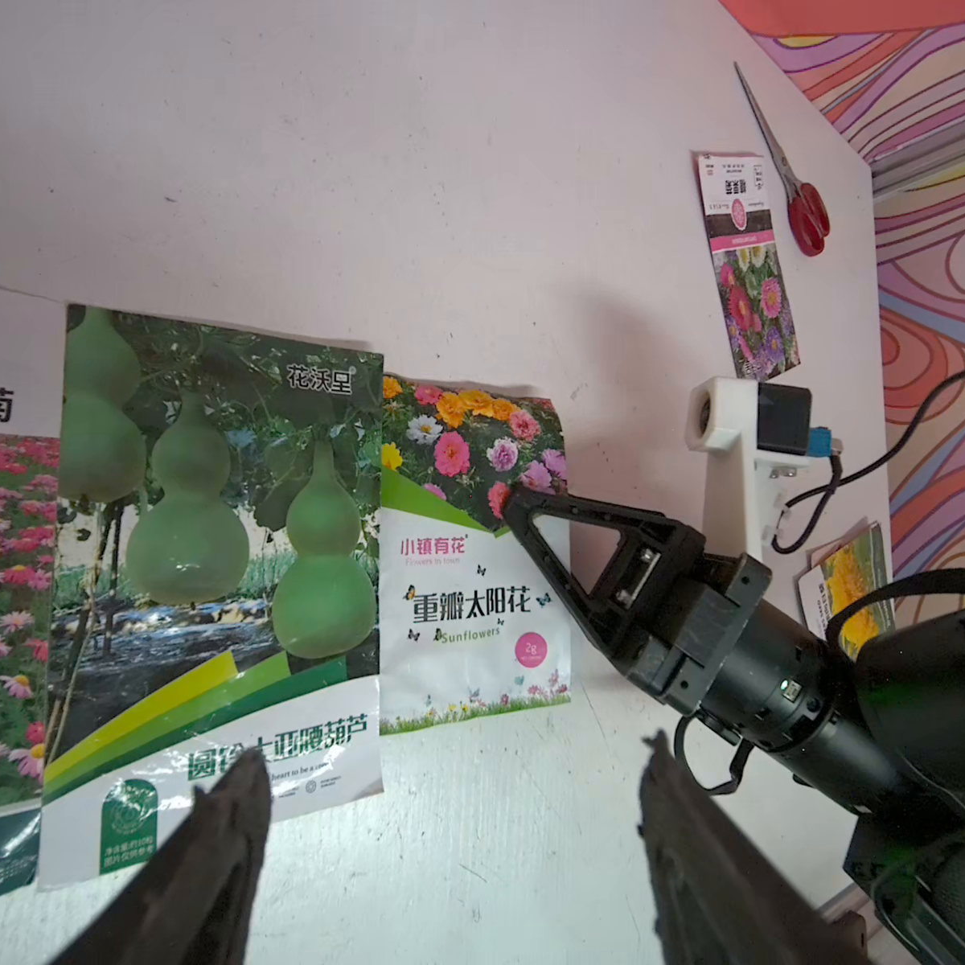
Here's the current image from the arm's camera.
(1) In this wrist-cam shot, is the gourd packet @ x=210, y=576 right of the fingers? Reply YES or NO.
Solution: NO
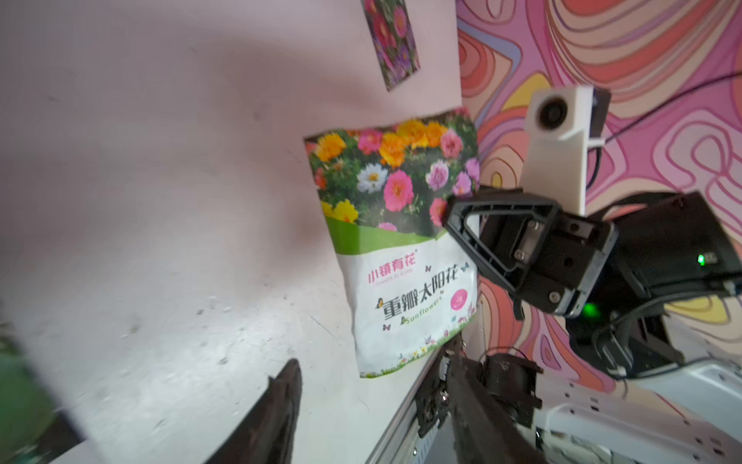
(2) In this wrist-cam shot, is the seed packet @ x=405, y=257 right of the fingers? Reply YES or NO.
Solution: YES
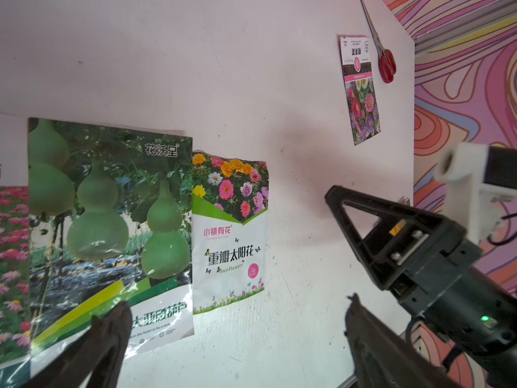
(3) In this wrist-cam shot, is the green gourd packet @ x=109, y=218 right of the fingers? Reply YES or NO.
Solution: NO
